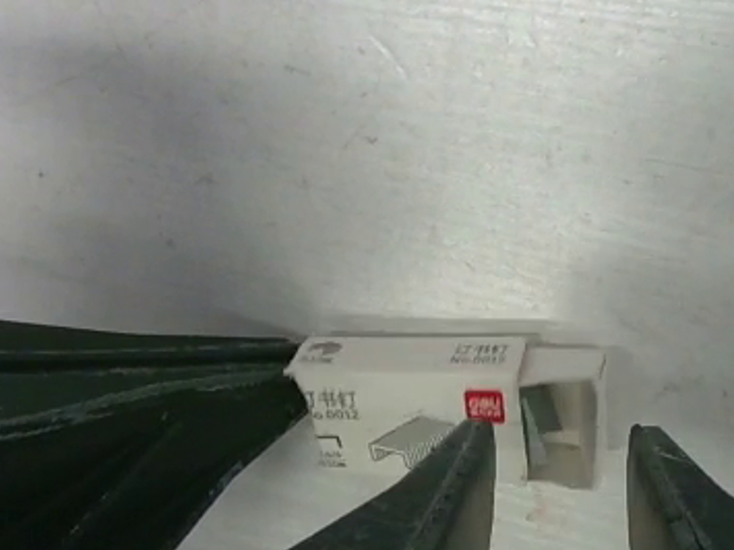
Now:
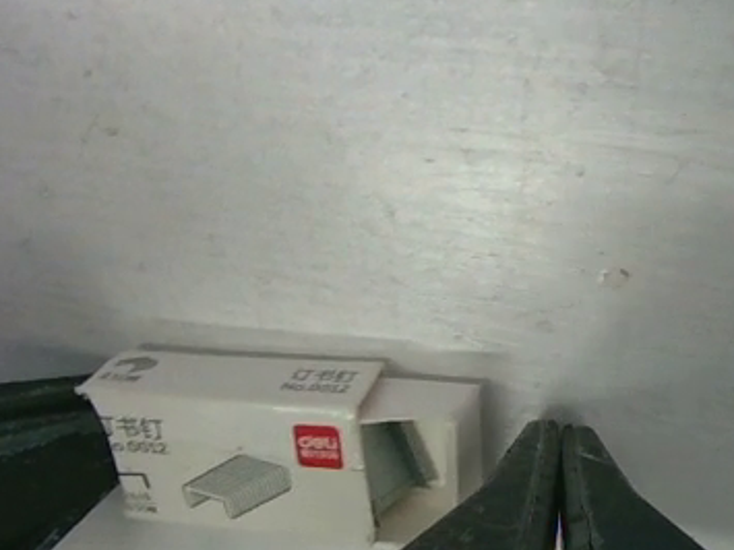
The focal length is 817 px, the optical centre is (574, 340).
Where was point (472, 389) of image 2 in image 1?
[629, 367]
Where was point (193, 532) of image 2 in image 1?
[356, 483]
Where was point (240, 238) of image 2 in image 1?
[458, 232]
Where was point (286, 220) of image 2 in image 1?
[499, 220]
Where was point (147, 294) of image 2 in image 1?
[367, 273]
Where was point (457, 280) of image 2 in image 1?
[631, 277]
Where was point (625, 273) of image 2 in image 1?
out of view
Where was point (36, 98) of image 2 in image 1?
[314, 109]
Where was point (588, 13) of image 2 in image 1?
out of view
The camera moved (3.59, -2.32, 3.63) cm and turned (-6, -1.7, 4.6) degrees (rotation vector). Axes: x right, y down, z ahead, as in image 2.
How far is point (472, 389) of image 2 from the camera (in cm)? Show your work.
Same point in image 1: (629, 367)
Lens distortion: small
Corrected for the turn = (629, 367) rotated by (6, 1.7, -4.6) degrees = (652, 276)
Shift in x = 652 - 472 = 180 px
Pixels from centre = 652 - 574 = 78 px
Depth = (focal length * move right - pixels from centre * move ahead) / shift = (817 * 3.59 - 78 * 3.63) / 180 = (2933.03 - 283.14) / 180 = 2649.89 / 180 = 14.7 cm
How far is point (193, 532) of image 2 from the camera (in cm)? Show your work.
Same point in image 1: (356, 483)
Lens distortion: small
Corrected for the turn = (356, 483) rotated by (6, 1.7, -4.6) degrees = (393, 411)
Shift in x = 393 - 193 = 200 px
Pixels from centre = 393 - 574 = -181 px
Depth = (focal length * move right - pixels from centre * move ahead) / shift = (817 * 3.59 - (-181) * 3.63) / 200 = (2933.03 - (-657.03)) / 200 = 3590.06 / 200 = 18.0 cm
